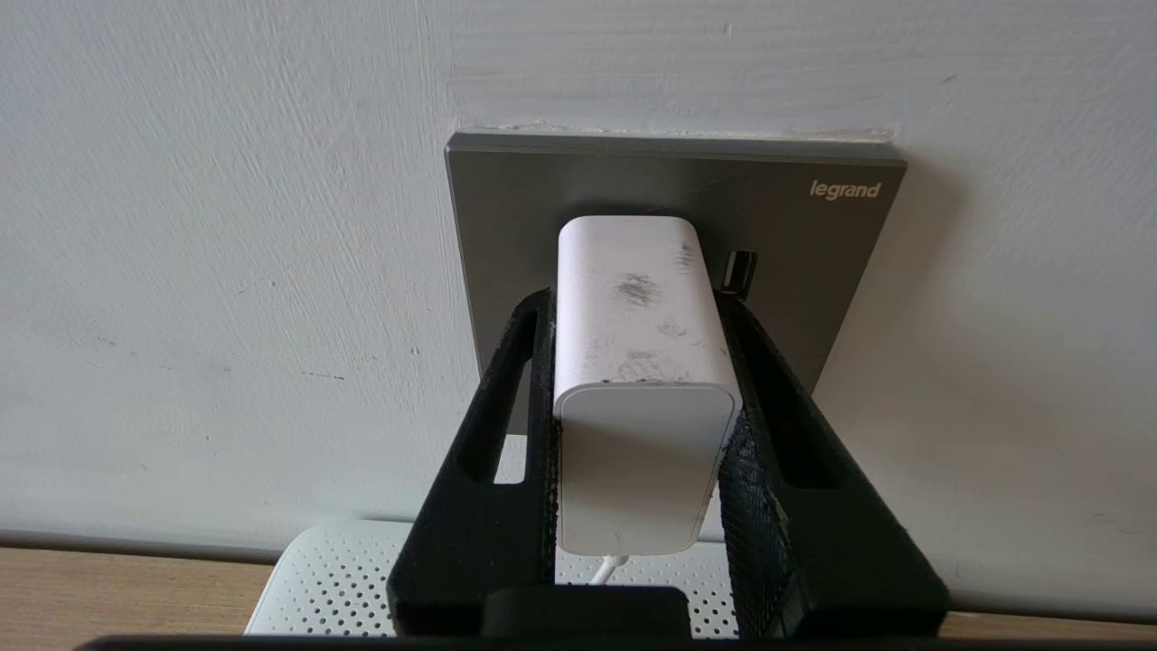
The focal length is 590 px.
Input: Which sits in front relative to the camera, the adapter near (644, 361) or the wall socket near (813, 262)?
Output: the adapter
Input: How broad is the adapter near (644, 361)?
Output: about 0.029 meters
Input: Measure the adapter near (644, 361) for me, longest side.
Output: about 0.070 meters
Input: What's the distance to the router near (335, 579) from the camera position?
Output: about 0.205 meters
